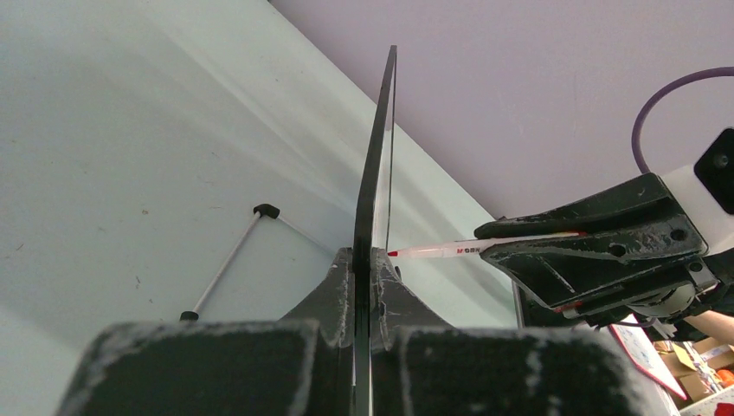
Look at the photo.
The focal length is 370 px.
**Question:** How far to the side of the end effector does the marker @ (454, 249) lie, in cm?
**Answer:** For the fingers to line up with the marker @ (454, 249), the hand should shift 5.5cm right.

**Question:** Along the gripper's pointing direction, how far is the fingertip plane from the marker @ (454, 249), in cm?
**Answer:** The forward distance from the fingertips along the gripper's pointing direction to the marker @ (454, 249) is 5.1cm.

